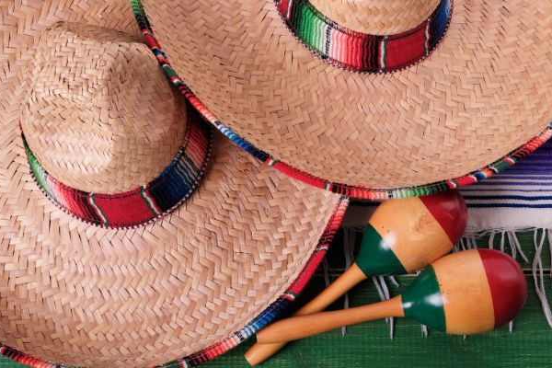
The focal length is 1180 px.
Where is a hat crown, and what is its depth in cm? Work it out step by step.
Location: (100, 110)
Edge pixels: (49, 29), (146, 182)
Size in pixels = √((146 − 49)² + (182 − 29)²) = 181 px
Real size ≈ 17.4 cm
Distance = focal length × real size ÷ size in pixels = 1180 × 17.4 ÷ 181 = 113.4 cm
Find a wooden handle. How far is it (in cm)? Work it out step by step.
Location: (327, 322)
Edge pixels: (257, 337), (400, 305)
Size in pixels = √((400 − 257)² + (337 − 305)²) = 147 px
Real size ≈ 15.9 cm
Distance = focal length × real size ÷ size in pixels = 1180 × 15.9 ÷ 147 = 127.6 cm
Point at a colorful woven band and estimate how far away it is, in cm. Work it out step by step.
Location: (136, 197)
Edge pixels: (59, 206), (206, 164)
Size in pixels = √((206 − 59)² + (206 − 164)²) = 153 px
Real size ≈ 15.6 cm
Distance = focal length × real size ÷ size in pixels = 1180 × 15.6 ÷ 153 = 120.3 cm
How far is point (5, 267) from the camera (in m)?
1.225
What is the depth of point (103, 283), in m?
1.224
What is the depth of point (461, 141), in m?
1.211
